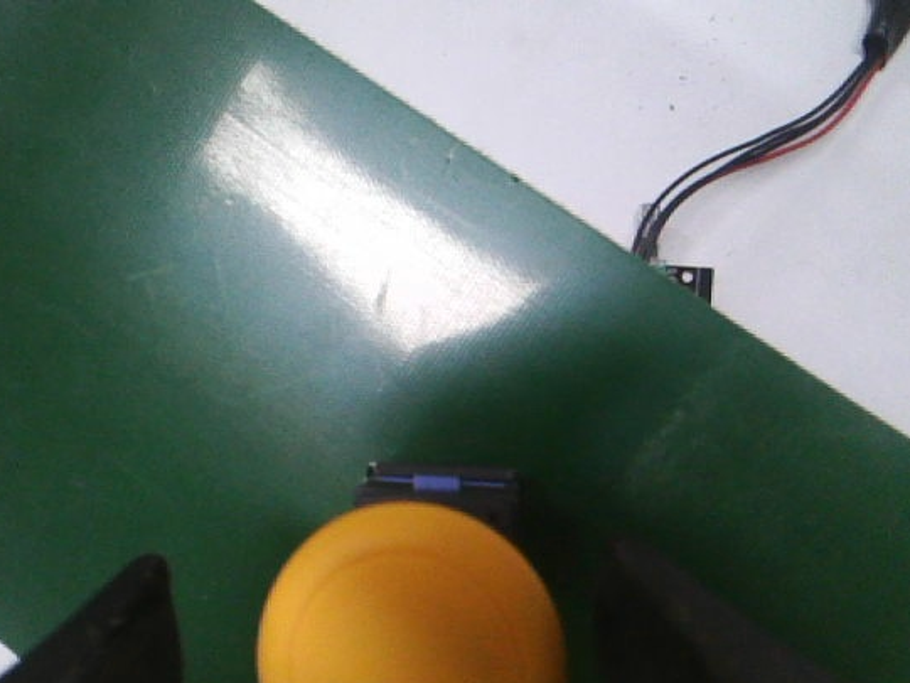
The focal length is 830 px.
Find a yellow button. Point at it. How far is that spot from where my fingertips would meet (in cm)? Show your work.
Where the fingertips would meet: at (398, 612), depth ≈ 11.7 cm
Yellow button: at (410, 658), depth ≈ 10.2 cm
Forward = object depth − fingertip depth = 10.2 − 11.7 = -1.5 cm
Right of the fingertips ≈ 0.1 cm
Down from the fingertips ≈ 0.2 cm
Distance = √(forward² + right² + down²) = √((-1.5)² + 0.1² + 0.2²) = 1.5 cm
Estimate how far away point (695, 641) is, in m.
0.084
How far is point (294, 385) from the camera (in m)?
0.178
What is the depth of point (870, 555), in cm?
16.2
